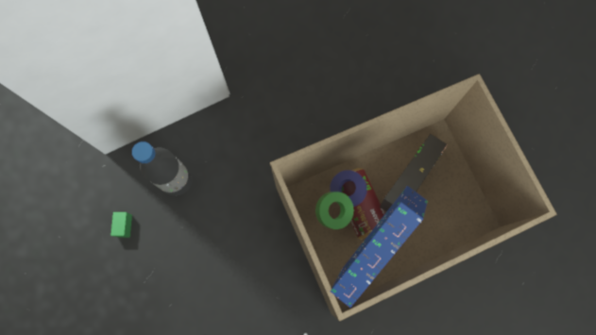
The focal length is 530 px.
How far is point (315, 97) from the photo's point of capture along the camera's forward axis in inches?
43.07

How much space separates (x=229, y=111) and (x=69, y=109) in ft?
1.054

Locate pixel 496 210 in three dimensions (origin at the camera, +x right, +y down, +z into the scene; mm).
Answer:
(388, 85, 1018)

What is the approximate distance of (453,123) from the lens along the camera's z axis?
1.039 metres

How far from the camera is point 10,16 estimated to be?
23.68 inches

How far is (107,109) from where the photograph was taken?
2.970ft

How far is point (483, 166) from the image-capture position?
0.991 metres

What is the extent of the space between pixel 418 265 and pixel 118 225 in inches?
22.20

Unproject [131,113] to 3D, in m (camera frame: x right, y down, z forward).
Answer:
(-0.291, -0.095, 0.961)

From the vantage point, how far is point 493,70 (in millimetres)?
1106

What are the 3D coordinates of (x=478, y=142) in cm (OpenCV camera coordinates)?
(33.6, -4.5, 96.7)

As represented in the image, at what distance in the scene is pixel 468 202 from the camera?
1.041 meters

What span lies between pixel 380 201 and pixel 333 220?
0.509 feet

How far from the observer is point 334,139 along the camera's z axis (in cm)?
84.7

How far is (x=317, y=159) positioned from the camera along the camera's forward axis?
93.1 cm
